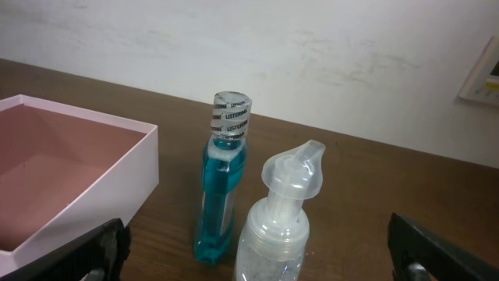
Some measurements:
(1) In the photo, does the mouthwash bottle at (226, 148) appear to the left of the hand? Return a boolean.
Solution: True
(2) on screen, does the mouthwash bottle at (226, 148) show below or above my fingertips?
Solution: Above
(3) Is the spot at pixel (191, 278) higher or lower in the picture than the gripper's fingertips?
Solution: Lower
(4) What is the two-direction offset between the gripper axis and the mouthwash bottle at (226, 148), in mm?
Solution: Left 18 mm; down 23 mm
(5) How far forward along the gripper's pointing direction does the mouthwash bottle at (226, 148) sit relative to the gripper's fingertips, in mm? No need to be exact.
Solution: 115 mm
